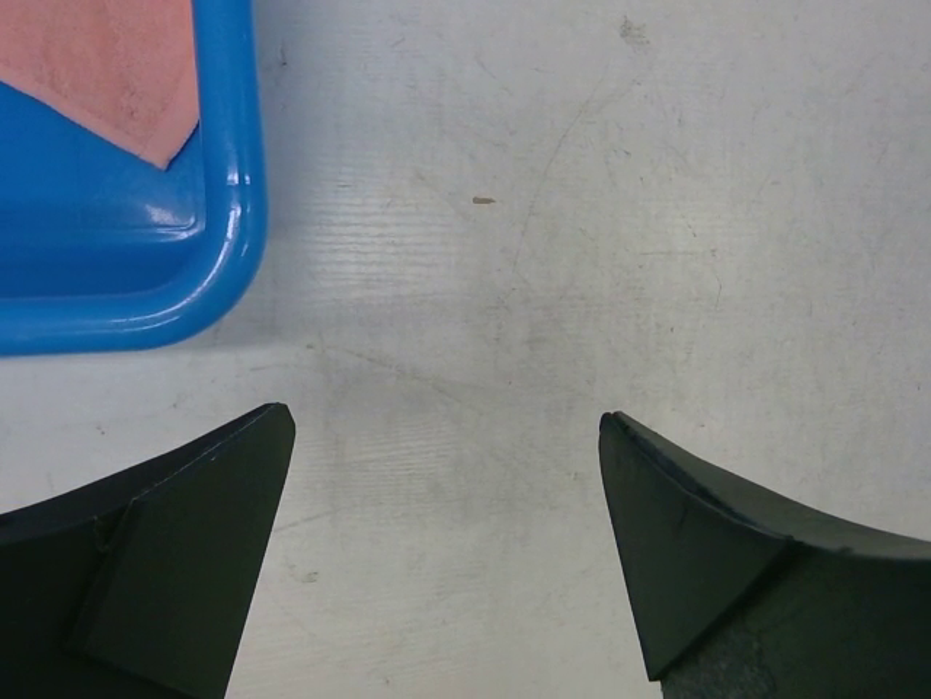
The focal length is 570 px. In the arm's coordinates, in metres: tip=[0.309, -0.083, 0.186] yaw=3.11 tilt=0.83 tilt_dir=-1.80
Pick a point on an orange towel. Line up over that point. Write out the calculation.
Orange towel: at (108, 61)
Going straight down, the gripper lands at: (392, 363)
Gap right in the image ≈ -0.135 m
Gap up in the image ≈ 0.145 m
Image right, in the arm's axes = (cos(yaw), sin(yaw)) = (cos(3.11), sin(3.11)) = (-1.000, 0.032)
Image up, in the arm's axes = (-sin(yaw), cos(yaw)) = (-0.032, -1.000)
Move = gap right * image right + gap up * image up = -0.135 * (-1.000, 0.032) + 0.145 * (-0.032, -1.000) = (0.130, -0.149) m
New position = tip + move = (0.309, -0.083) + (0.130, -0.149) = (0.439, -0.232) m
Length of the move = sqrt(0.130^2 + (-0.149)^2) = 0.198 m
Lined up before moving (within 0.02 m)? 0.198 >= 0.02, so no
